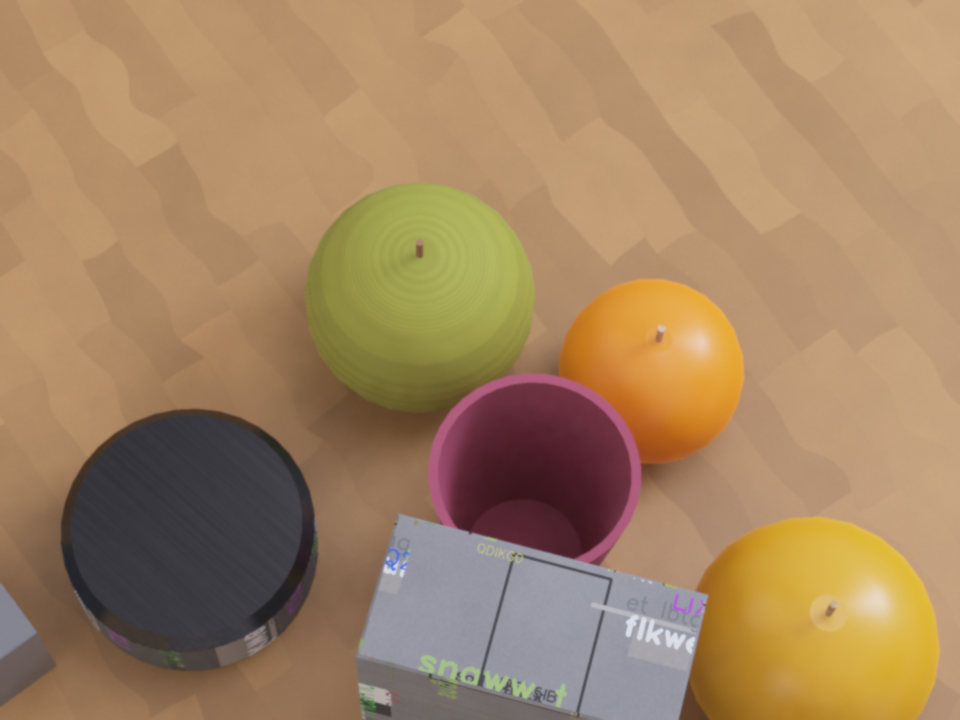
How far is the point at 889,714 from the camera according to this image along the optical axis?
744 millimetres

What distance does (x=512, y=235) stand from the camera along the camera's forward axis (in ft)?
2.651

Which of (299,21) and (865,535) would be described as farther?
(299,21)

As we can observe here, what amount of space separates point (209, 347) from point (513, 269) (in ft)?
0.404

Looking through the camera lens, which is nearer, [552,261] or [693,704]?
[693,704]

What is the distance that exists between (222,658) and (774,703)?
18.6cm

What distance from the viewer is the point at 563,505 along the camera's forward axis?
81.9cm

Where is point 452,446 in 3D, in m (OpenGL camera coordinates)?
(-0.009, -0.028, -0.753)

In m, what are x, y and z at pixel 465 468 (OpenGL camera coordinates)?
(-0.005, -0.036, -0.779)

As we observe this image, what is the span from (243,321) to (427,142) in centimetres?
9.8

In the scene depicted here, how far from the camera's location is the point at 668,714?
62.3 centimetres

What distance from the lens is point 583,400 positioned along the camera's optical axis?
749 millimetres

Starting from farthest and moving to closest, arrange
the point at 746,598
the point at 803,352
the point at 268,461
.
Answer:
the point at 803,352 > the point at 268,461 > the point at 746,598

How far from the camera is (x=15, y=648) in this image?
29.97 inches

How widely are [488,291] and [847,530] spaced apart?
5.57 inches

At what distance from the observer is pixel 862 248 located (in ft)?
2.850

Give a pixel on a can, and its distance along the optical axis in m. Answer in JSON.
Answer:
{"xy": [190, 539], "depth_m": 0.786}

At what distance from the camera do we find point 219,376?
2.771 ft
